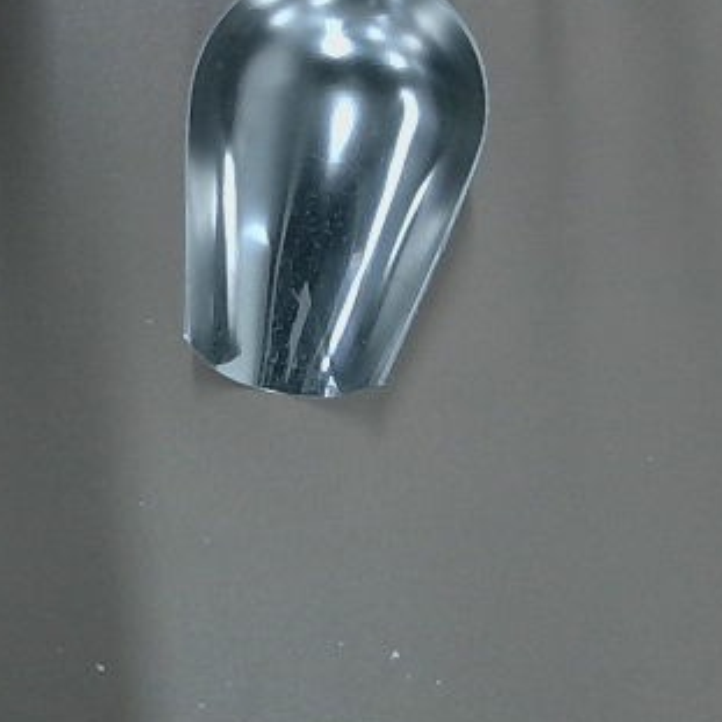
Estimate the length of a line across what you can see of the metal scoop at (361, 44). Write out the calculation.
Real span ≈ 8.6 cm
Endpoints: (210, 36), (476, 51)
Span in the image = sqrt((476 - 210)^2 + (51 - 36)^2) = 266 px
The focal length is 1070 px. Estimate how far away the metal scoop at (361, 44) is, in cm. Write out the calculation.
Distance = focal length * real span / span in the image = 1070 * 8.6 / 266 = 34.6 cm
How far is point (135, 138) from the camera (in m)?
0.386
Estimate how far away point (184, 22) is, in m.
0.388
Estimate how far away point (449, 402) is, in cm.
37.9
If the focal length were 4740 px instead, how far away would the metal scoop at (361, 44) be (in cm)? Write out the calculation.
Distance = focal length * real span / span in the image = 4740 * 8.6 / 266 = 153.2 cm
